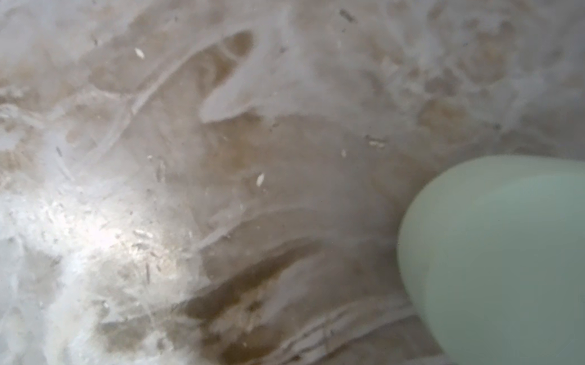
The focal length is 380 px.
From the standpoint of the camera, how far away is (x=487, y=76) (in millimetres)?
90

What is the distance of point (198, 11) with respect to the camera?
0.084 meters

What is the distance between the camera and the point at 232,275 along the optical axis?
99 millimetres

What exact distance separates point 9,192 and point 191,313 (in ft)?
0.194

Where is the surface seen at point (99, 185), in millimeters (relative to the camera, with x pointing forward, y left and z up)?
(92, 51, -1)

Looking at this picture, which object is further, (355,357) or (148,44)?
(355,357)

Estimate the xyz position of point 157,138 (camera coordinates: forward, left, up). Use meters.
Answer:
(0.090, 0.034, 0.010)

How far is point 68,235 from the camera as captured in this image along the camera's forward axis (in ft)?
0.310

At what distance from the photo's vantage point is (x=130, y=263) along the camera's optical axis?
3.82 inches

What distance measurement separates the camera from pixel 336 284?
0.100m

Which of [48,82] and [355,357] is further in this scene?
[355,357]

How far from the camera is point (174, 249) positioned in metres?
0.096

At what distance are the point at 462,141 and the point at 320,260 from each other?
41 mm

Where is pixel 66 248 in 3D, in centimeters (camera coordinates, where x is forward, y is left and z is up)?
(9.5, 6.3, -1.7)

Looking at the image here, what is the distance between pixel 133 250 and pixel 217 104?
0.043 m

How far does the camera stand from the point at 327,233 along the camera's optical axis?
0.318 ft

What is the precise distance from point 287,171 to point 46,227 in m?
0.067

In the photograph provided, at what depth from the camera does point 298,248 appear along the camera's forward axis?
0.320 feet

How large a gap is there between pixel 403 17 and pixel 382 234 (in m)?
0.046

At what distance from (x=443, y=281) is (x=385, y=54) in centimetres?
4.6
